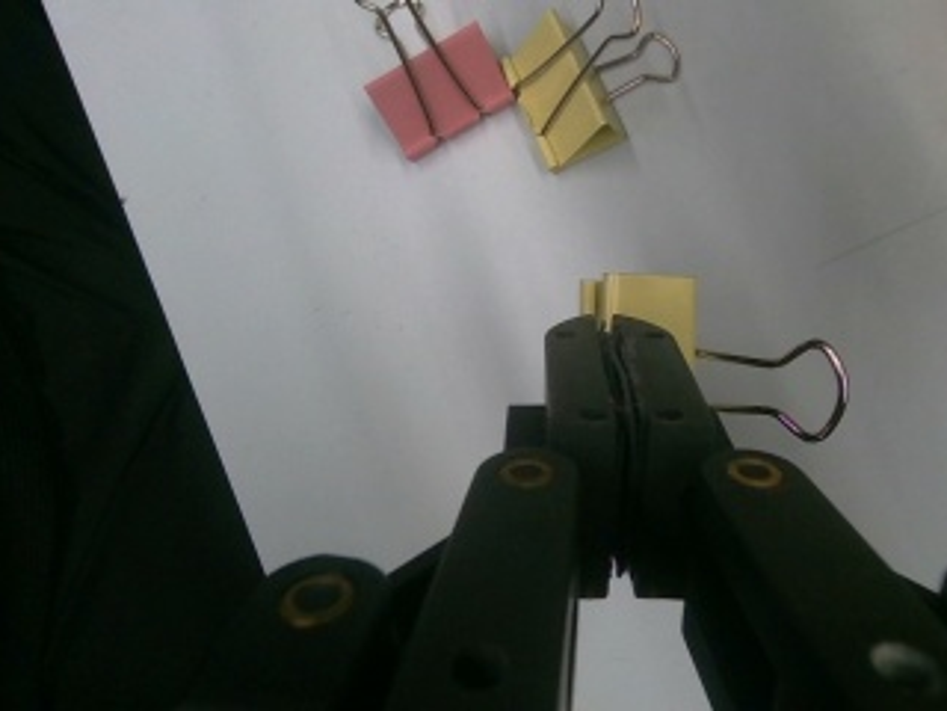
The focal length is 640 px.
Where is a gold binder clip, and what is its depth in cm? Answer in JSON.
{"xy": [551, 66], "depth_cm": 20.1}
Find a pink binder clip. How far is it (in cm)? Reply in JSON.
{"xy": [445, 87], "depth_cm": 20.6}
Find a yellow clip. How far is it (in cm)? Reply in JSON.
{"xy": [652, 297], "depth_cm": 14.0}
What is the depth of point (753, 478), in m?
0.076
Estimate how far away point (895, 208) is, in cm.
20.5
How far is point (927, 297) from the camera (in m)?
0.203
